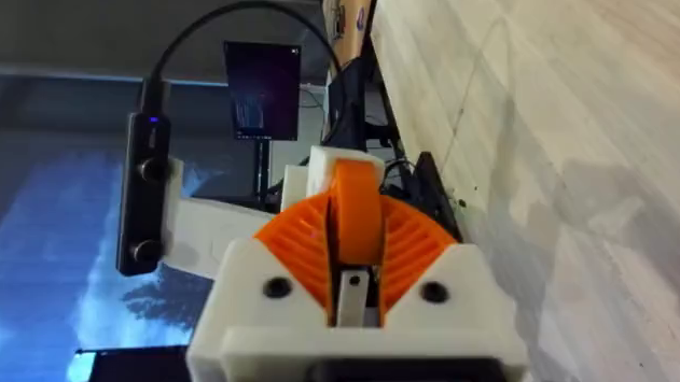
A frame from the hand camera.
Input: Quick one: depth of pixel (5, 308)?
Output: 80.3 inches.
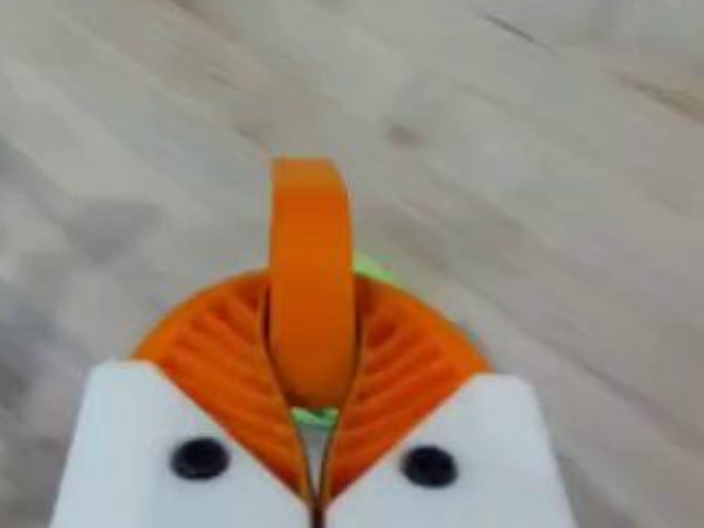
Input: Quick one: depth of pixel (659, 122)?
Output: 16.1 inches.
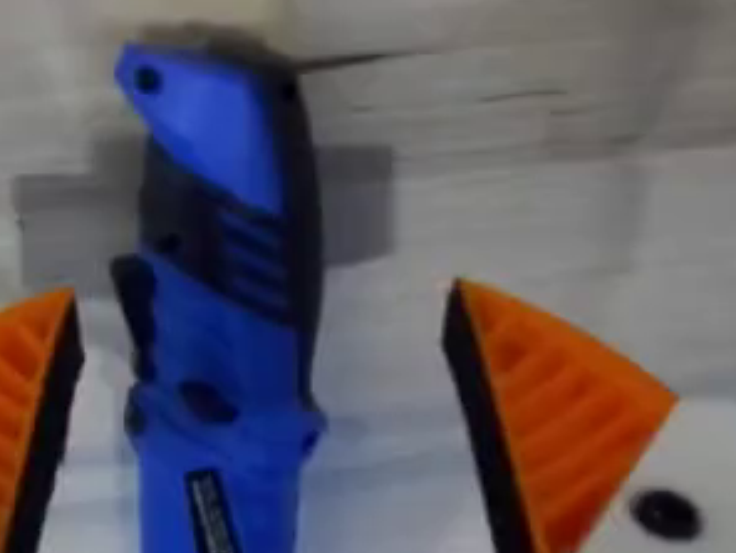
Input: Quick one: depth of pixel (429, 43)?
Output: 9.9 inches.
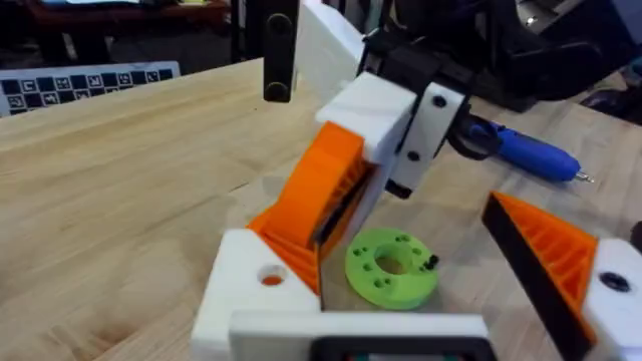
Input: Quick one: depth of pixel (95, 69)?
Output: 54.4 inches.
